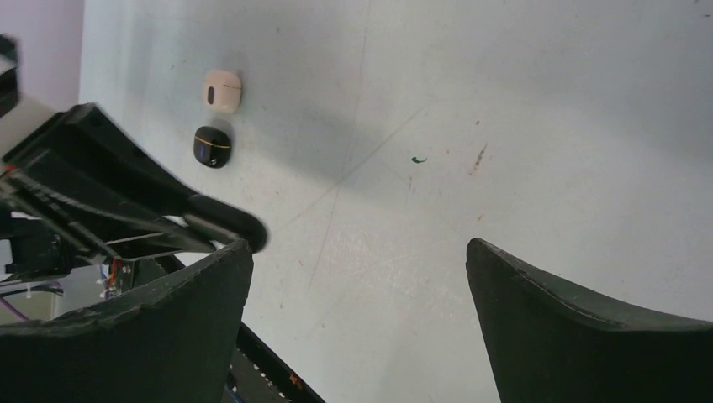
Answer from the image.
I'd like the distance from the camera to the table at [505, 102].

About 9.2 inches

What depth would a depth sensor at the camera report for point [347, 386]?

About 13.1 inches

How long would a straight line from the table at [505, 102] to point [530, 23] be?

About 1.9 inches

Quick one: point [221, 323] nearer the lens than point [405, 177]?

Yep

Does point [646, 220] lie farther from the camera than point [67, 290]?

Nope

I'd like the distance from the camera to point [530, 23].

About 8.8 inches

